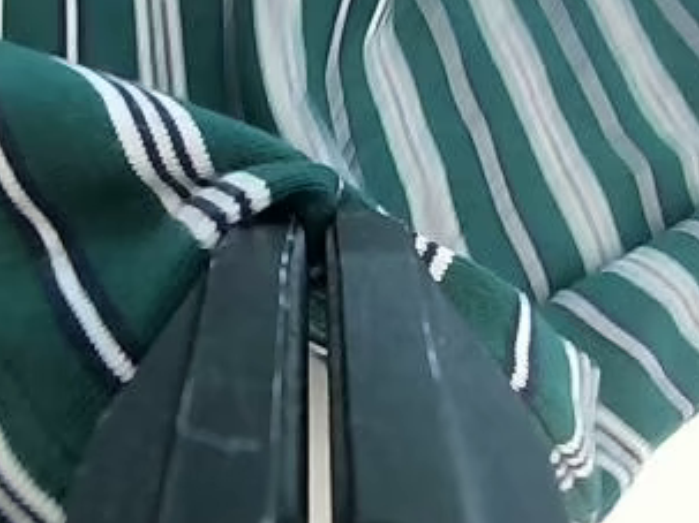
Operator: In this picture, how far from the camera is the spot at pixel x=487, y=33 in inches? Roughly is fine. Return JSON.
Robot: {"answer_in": 7}
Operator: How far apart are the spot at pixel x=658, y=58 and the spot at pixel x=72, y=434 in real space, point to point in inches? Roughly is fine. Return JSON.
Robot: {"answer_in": 7}
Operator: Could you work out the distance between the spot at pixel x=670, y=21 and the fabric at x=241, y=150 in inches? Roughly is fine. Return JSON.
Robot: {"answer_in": 6}
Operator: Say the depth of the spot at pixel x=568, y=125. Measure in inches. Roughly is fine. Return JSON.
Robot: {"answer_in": 7}
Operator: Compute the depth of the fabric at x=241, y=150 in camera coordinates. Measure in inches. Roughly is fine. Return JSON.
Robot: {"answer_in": 4}
